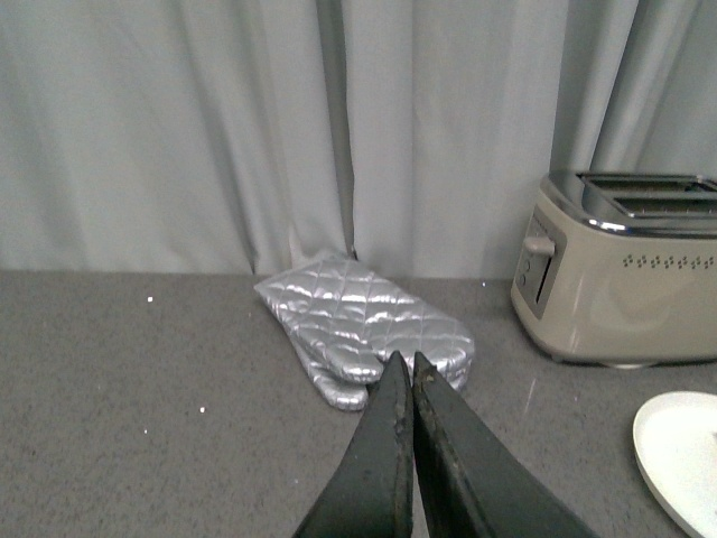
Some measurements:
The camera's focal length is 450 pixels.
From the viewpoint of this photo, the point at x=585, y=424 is 17.7 inches away.
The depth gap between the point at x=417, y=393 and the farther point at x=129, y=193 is 21.0 inches.
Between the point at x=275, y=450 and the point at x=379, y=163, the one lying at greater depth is the point at x=379, y=163.
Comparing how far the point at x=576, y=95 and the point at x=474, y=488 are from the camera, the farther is the point at x=576, y=95.
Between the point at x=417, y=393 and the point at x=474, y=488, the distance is 0.9 inches.
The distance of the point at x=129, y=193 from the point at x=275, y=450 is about 16.4 inches.
